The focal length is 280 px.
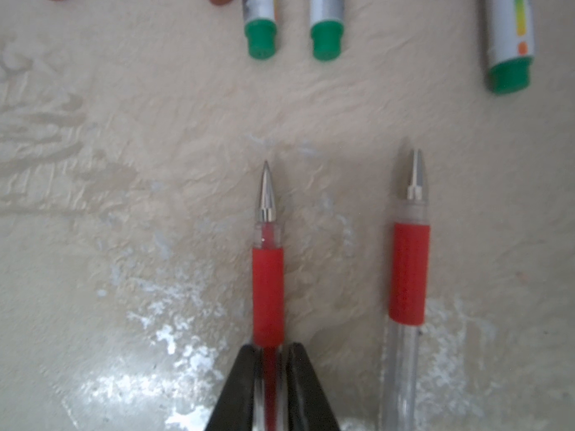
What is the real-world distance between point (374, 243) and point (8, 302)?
0.442 feet

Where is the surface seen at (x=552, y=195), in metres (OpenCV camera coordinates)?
(0.089, -0.007, 0.100)

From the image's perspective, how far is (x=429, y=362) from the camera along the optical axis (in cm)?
10.2

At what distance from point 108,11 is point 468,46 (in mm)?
125

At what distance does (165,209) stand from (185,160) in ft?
0.06

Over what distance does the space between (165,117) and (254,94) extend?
32 millimetres

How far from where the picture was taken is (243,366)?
0.273 feet

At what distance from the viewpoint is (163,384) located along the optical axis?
101 mm

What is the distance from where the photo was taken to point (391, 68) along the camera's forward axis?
3.79 inches

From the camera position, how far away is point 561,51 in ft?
0.32

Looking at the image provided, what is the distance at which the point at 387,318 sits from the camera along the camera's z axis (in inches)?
3.97

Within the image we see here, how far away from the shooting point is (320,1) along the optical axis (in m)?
0.09

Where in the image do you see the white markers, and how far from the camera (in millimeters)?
[260, 2], 85 millimeters

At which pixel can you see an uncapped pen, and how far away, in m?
(269,295), 0.090 m

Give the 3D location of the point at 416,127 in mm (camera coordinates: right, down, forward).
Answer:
(44, -28, 98)

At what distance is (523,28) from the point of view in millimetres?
86
